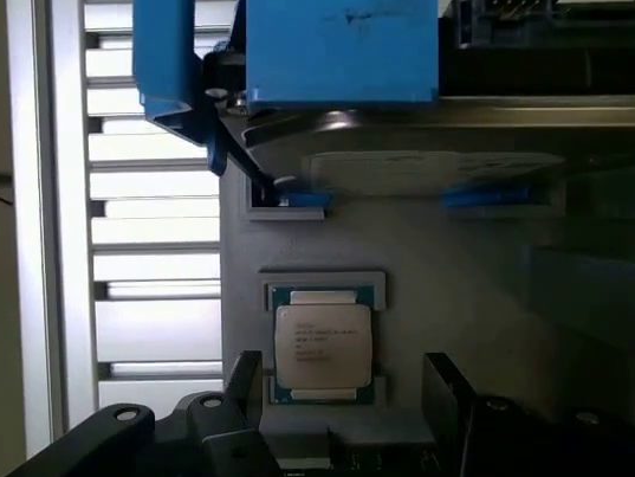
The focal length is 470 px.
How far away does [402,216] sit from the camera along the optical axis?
216 mm

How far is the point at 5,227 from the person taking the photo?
1.029 meters

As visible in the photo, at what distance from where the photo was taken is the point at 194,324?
8.84 inches

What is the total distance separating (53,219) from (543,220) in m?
0.234

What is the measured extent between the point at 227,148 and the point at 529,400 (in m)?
0.197

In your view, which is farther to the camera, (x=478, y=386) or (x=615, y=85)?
(x=478, y=386)

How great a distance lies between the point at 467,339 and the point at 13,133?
237 millimetres

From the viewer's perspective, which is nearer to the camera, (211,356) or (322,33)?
(322,33)

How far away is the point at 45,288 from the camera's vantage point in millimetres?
222

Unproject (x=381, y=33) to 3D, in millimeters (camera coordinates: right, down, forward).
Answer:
(8, -27, 61)

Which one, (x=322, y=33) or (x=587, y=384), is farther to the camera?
(x=587, y=384)

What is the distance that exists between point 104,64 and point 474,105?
20.5 cm

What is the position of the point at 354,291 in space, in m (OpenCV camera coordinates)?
(0.016, 0.023, 0.207)

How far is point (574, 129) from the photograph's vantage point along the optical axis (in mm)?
74

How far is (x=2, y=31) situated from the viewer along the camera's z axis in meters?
1.011

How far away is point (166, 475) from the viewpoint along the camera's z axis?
9.5 cm

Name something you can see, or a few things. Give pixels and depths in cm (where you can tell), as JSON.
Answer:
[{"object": "blue bracket", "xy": [343, 32], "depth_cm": 6.1}, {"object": "upright silver hard drive", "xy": [425, 166]}, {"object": "cpu", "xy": [323, 342], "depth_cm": 20.4}]

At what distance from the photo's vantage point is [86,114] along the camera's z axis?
0.219 metres
